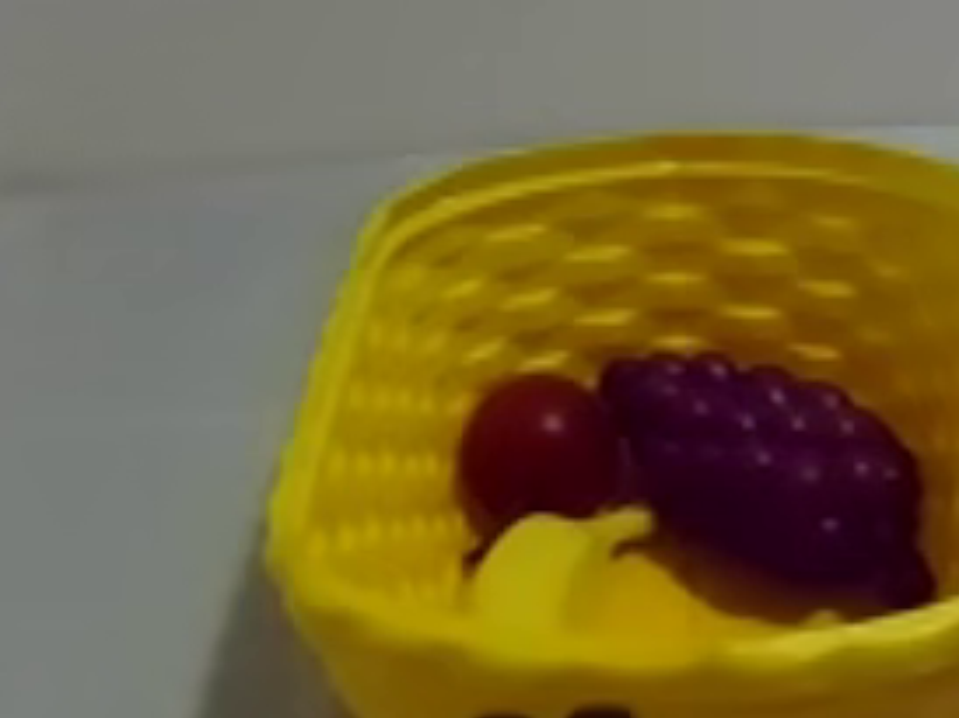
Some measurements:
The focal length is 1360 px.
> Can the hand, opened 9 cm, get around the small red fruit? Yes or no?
Yes
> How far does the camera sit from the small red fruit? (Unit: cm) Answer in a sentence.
The camera's distance to the small red fruit comes out to 41.2 cm.
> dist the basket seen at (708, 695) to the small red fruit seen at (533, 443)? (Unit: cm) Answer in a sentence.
Measured point to point, the basket and the small red fruit are 18.8 cm apart.
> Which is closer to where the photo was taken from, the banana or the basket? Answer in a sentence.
Between the banana and the basket, the lens is nearest to the basket.
